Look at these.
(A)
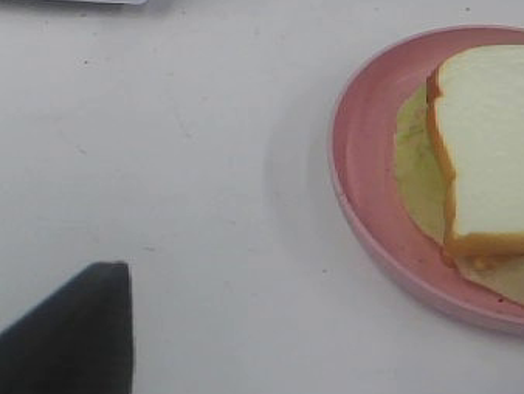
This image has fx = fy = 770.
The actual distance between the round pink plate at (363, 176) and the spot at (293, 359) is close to 11.3 cm.
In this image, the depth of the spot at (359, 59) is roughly 50.9 cm.
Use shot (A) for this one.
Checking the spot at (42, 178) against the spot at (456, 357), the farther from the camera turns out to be the spot at (42, 178).
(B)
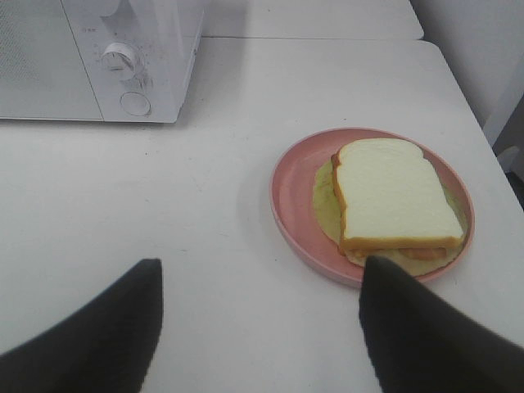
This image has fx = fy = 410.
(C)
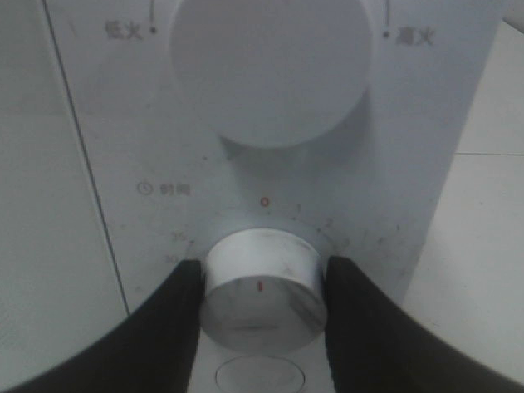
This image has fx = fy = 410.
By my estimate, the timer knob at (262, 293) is 11.0 cm from the camera.
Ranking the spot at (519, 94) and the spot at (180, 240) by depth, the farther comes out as the spot at (519, 94).
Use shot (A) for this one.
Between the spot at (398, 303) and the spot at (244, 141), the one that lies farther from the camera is the spot at (244, 141).
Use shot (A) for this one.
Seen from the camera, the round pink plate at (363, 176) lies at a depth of 44.1 cm.
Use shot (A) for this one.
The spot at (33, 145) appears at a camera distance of 47.5 cm.
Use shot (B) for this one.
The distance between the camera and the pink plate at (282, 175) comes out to 46.3 cm.
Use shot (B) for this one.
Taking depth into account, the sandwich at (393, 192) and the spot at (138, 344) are 34.8 cm apart.
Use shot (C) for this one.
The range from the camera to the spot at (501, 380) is 6.5 cm.
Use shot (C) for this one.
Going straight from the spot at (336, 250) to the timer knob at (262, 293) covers 2.8 cm.
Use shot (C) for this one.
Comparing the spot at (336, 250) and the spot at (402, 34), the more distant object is the spot at (336, 250).
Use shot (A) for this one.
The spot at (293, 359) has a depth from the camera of 38.7 cm.
